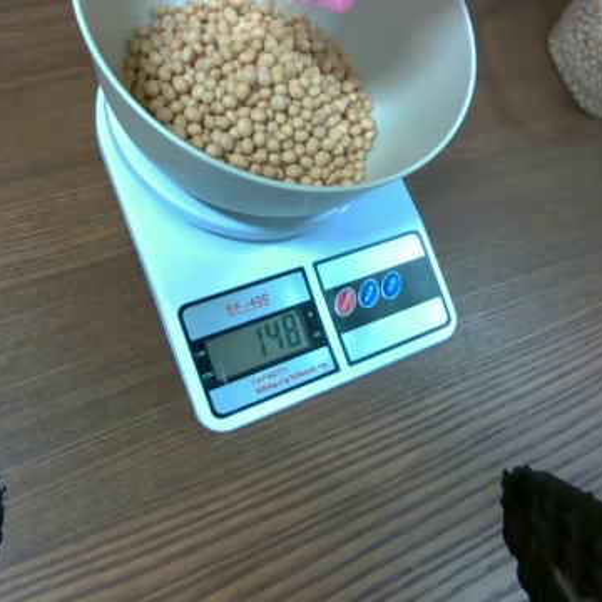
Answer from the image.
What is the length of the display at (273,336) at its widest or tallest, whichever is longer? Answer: 4.9 centimetres
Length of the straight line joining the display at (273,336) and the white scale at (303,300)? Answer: 2.4 centimetres
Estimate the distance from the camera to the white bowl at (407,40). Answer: 26.4 centimetres
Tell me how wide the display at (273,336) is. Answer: 2.0 centimetres
